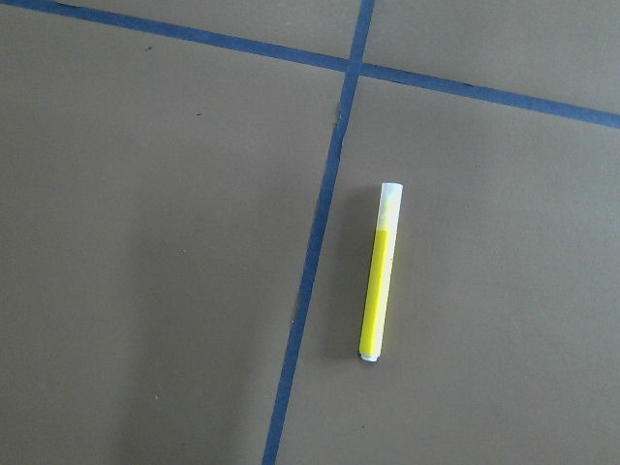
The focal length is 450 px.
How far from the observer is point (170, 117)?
1.137 feet

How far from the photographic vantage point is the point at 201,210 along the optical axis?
345mm

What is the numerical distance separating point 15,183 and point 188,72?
0.160 m

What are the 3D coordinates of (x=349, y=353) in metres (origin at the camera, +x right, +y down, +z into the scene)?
(0.029, 0.093, 0.341)

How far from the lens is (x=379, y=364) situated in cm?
34.0

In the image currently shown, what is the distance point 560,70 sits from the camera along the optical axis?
13.51 inches

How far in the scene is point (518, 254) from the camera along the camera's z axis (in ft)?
1.117

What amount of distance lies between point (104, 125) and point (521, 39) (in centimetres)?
32.9

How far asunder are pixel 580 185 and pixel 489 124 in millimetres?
83

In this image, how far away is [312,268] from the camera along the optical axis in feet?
1.124

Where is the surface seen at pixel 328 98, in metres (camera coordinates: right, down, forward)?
(0.014, -0.102, 0.345)

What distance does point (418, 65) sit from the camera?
1.131 ft

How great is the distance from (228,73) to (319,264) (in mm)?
164

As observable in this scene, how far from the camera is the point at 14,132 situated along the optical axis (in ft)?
1.141

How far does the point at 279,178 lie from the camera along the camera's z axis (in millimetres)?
344

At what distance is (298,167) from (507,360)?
0.709 feet

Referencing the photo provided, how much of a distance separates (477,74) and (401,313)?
192 mm

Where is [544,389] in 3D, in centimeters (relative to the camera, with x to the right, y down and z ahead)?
(17.7, 12.0, 33.8)
